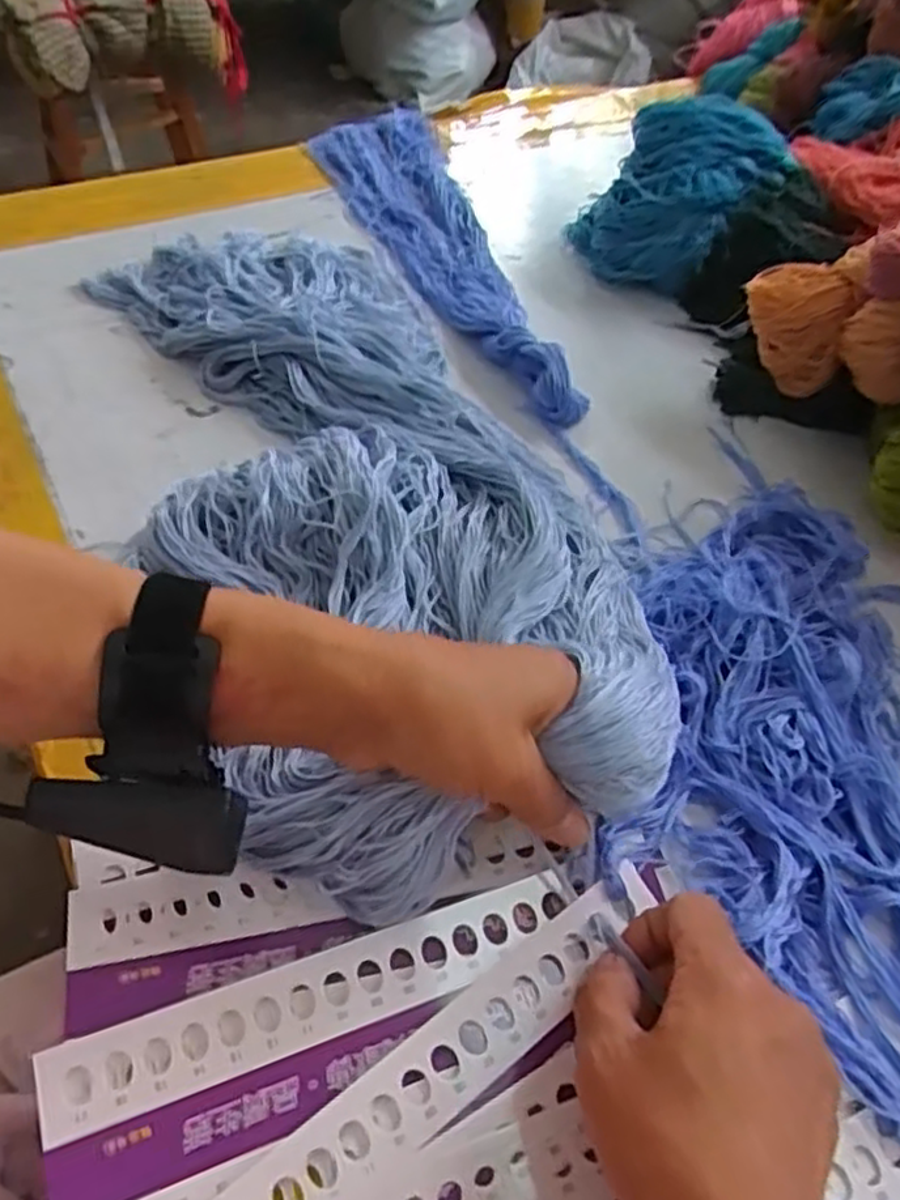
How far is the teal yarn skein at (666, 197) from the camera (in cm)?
64.0
